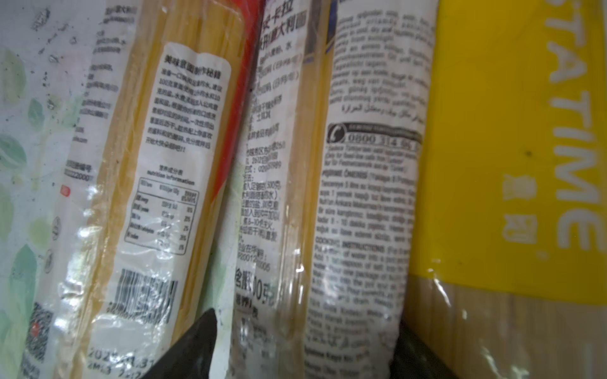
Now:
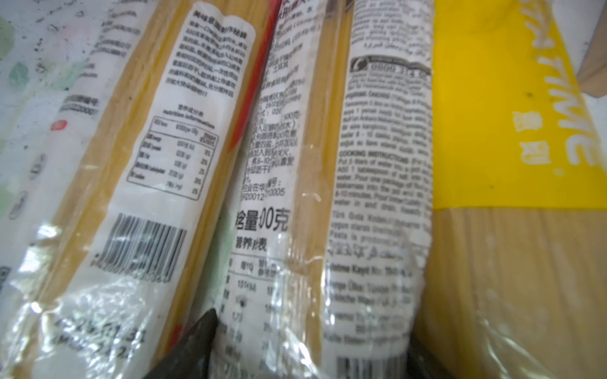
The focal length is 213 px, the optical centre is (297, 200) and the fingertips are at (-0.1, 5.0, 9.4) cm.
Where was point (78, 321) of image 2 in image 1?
[104, 353]
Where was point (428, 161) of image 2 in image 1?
[404, 246]
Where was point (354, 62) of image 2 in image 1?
[331, 130]
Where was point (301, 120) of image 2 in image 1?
[282, 193]
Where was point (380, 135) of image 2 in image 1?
[355, 223]
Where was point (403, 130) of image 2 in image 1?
[380, 215]
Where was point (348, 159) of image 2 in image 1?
[323, 248]
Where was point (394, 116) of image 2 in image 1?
[371, 199]
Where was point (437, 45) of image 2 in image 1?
[436, 75]
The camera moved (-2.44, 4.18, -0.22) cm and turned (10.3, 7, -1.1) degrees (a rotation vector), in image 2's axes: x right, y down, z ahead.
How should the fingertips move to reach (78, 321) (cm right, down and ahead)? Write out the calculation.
Same point in image 1: (104, 353)
Lens distortion: small
Without the rotation = (104, 353) rotated by (-10.3, -7, 1.1) degrees = (1, 447)
Shift in y = 447 - 321 = 126 px
Pixels from centre = 447 - 200 = 247 px
Depth = (focal length · move down - pixels from centre · move ahead) / shift = (213 · 4.18 - 247 · (-0.22)) / 126 = (890.34 - (-54.34)) / 126 = 944.68 / 126 = 7.5 cm
Right of the camera ≈ -7.8 cm
Down from the camera ≈ 4.0 cm
From the fingertips = (right, down, depth) - fingertips = (-7.8, 4.0, 7.5) - (-0.1, 5.0, 9.4) = (-7.7, -1.0, -1.9) cm
Between the fingers? no
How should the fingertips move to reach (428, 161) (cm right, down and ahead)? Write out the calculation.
Same point in image 1: (404, 246)
Lens distortion: small
Without the rotation = (404, 246) rotated by (-10.3, -7, 1.1) degrees = (377, 286)
Shift in y = 286 - 161 = 125 px
Pixels from centre = 286 - 200 = 86 px
Depth = (focal length · move down - pixels from centre · move ahead) / shift = (213 · 4.18 - 86 · (-0.22)) / 125 = (890.34 - (-18.92)) / 125 = 909.26 / 125 = 7.3 cm
Right of the camera = (x - centre x) · depth / focal length = (428 - 297) · 7.3 / 213 = 4.5 cm
Down from the camera = (y - centre y) · depth / focal length = (161 - 200) · 7.3 / 213 = -1.3 cm
From the fingertips = (right, down, depth) - fingertips = (4.5, -1.3, 7.3) - (-0.1, 5.0, 9.4) = (4.6, -6.3, -2.1) cm
Between the fingers? no
